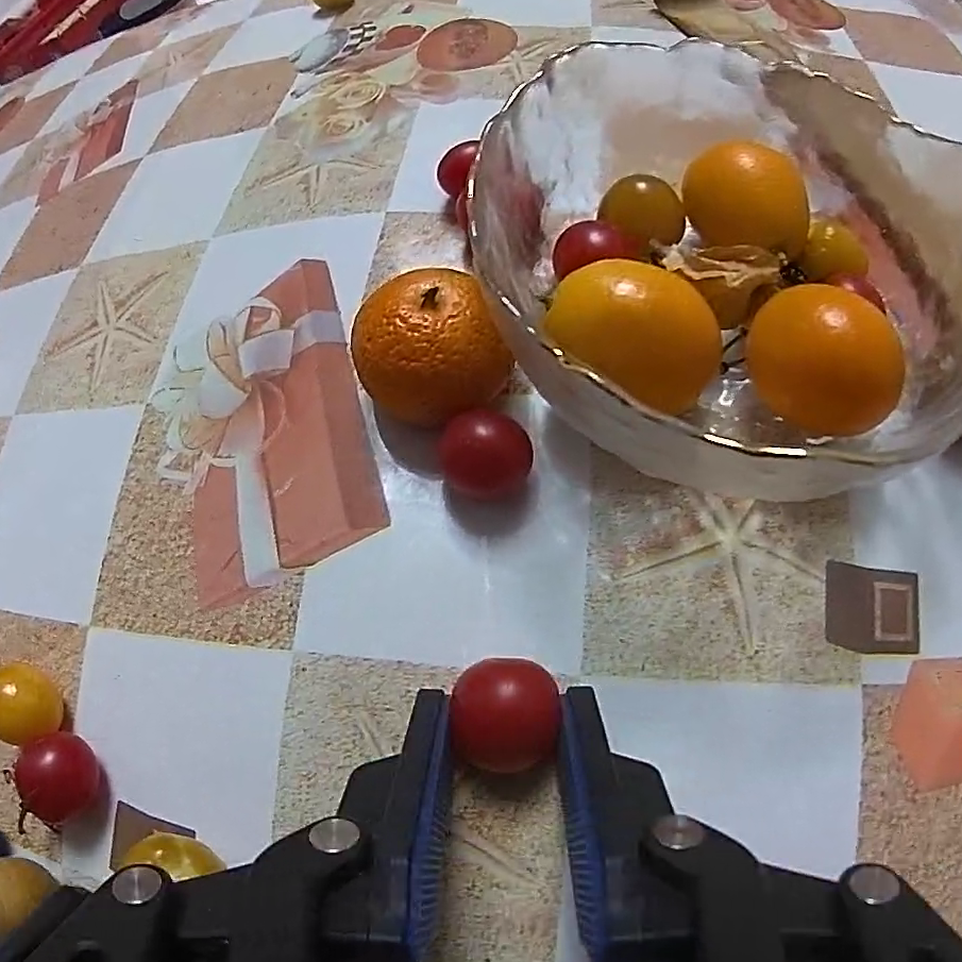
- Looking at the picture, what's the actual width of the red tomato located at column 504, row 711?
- around 2.0 centimetres
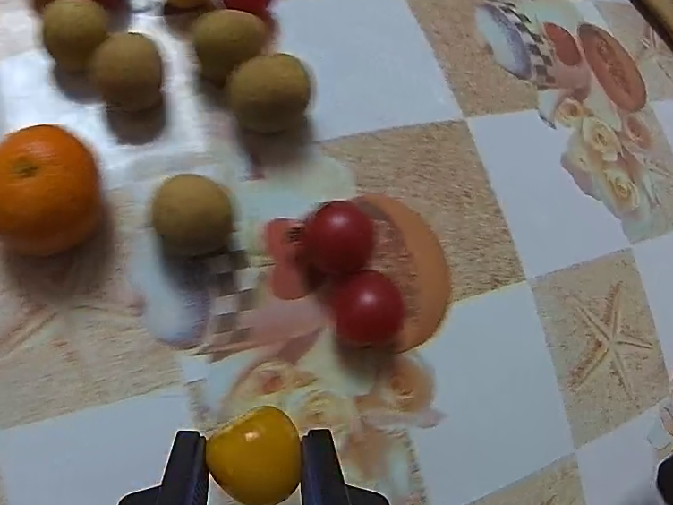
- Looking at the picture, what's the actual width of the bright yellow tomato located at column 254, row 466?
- around 2.1 centimetres
